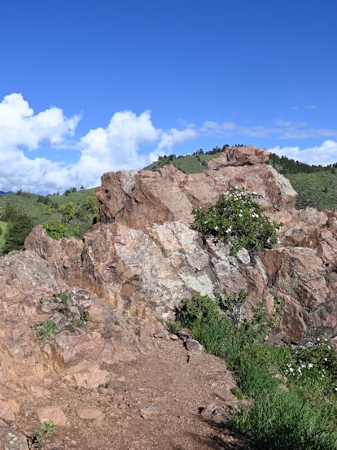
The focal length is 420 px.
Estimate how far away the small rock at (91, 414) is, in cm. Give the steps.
Endpoints: (76, 413), (103, 414)
Real size: about 36.7 cm
Apparent size = sqrt((103 - 76)^2 + (414 - 413)^2) = 27 px
Depth = focal length * real size / apparent size = 420 * 36.7 / 27 = 570.9 cm
